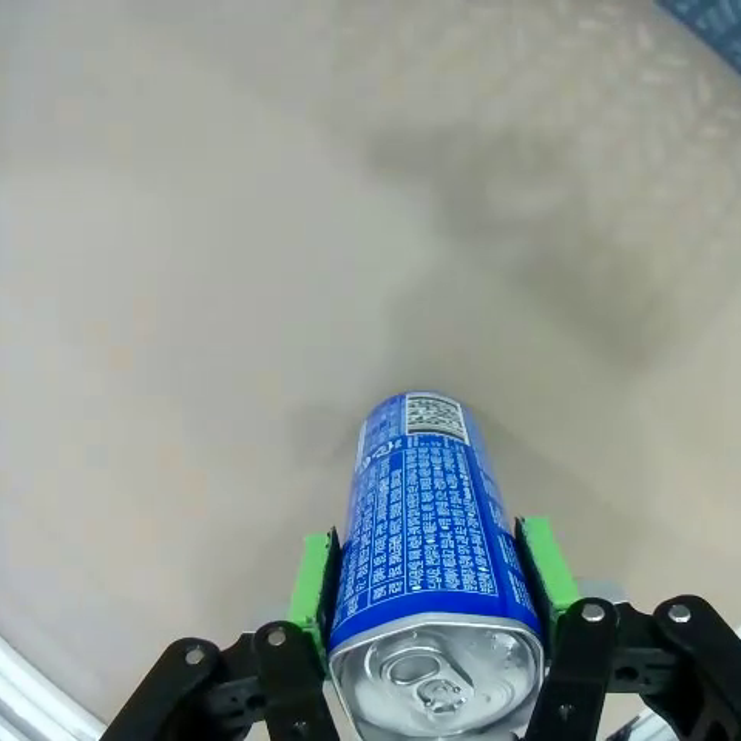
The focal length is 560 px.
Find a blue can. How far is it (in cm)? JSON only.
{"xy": [428, 517], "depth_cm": 13.9}
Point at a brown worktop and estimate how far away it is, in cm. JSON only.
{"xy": [144, 309], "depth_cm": 23.2}
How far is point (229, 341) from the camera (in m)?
0.234
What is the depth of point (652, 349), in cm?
22.8
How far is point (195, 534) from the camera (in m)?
0.260
